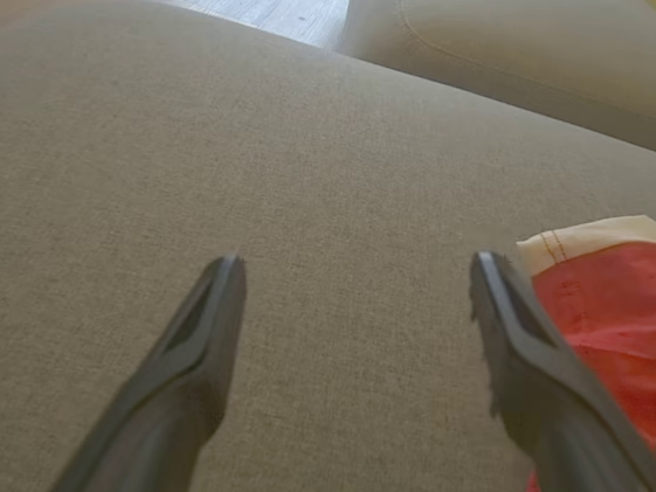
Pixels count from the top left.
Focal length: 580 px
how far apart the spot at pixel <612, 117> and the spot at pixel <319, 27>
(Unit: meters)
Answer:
It comes to 0.929 meters.
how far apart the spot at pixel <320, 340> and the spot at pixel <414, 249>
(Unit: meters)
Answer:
It comes to 0.074 meters.
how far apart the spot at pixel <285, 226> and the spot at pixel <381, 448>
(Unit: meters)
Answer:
It comes to 0.110 meters.
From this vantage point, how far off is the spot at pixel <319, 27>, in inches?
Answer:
Maybe 55.4 inches.
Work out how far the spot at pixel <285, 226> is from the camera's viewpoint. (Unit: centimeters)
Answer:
Its depth is about 27.3 centimeters.
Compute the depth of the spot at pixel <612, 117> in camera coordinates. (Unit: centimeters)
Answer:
About 64.6 centimeters.
